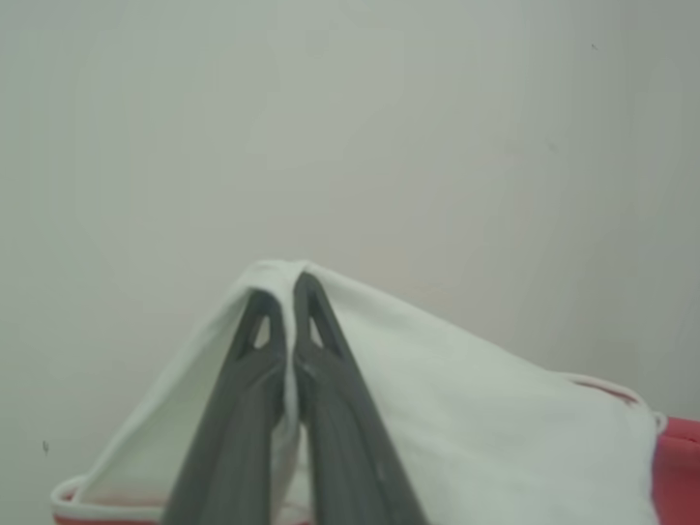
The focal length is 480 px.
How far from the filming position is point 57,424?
0.976 feet

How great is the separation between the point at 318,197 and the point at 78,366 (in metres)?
0.215

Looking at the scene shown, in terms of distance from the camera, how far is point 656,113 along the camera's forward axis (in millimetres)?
630

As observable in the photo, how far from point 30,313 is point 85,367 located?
0.053 m

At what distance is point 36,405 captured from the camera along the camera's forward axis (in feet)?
0.944

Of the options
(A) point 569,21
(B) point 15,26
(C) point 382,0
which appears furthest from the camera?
(A) point 569,21

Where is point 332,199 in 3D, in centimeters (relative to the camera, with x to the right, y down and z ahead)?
(-1.5, -5.1, 38.1)

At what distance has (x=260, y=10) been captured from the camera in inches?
12.45

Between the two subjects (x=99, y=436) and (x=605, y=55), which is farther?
(x=605, y=55)

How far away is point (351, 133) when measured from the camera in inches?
14.85

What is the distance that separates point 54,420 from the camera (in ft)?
0.970

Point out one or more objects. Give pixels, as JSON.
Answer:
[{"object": "garment", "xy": [519, 466]}]

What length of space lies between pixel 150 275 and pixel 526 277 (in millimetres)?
437

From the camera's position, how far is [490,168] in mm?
526

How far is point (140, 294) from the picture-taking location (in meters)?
0.312

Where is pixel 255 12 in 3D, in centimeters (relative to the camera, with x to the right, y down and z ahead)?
(-6.5, -17.6, 31.5)

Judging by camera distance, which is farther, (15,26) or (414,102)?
(414,102)

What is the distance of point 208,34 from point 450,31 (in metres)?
0.234
